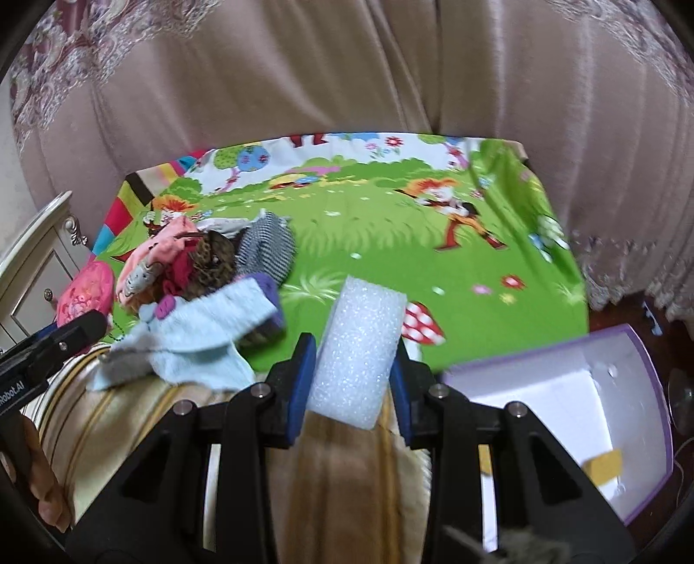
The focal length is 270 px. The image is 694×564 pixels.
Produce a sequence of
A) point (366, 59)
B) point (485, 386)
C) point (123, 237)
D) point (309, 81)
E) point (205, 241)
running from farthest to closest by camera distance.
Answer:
point (309, 81), point (366, 59), point (123, 237), point (205, 241), point (485, 386)

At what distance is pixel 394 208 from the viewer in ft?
1.472

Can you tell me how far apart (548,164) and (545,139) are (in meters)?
0.073

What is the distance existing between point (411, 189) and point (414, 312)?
307 mm

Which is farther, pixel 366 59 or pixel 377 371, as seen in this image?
pixel 366 59

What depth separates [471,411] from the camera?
0.207 feet

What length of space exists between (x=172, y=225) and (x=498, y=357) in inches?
17.28

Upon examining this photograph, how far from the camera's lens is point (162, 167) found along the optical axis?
0.542 m

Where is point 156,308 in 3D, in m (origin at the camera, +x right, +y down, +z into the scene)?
(-0.222, 0.044, 0.245)

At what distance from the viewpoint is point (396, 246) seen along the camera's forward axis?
0.370 meters

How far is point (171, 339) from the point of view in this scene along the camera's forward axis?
191mm

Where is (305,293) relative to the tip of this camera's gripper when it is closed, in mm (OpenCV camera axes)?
(-55, -9, 186)

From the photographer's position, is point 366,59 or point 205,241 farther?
point 366,59

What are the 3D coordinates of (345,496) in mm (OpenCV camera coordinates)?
(-3, 125, 108)

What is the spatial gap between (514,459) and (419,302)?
24.9 centimetres

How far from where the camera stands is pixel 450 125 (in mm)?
608

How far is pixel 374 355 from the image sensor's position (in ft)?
0.332

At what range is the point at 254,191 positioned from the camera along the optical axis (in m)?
0.567

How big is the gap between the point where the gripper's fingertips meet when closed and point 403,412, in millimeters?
59

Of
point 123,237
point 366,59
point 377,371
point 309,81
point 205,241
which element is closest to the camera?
point 377,371

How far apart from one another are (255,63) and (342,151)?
33.3 cm

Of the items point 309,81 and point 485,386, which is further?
point 309,81

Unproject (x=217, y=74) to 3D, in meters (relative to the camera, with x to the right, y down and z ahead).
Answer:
(-0.332, -0.486, 0.472)

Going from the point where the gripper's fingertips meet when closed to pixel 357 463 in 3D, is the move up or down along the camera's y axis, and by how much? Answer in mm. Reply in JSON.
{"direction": "down", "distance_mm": 81}

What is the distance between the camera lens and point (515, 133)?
520 mm

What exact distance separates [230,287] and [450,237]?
12.08 inches

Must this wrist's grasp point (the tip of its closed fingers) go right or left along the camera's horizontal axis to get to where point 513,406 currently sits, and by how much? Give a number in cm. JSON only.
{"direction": "right", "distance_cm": 4.9}
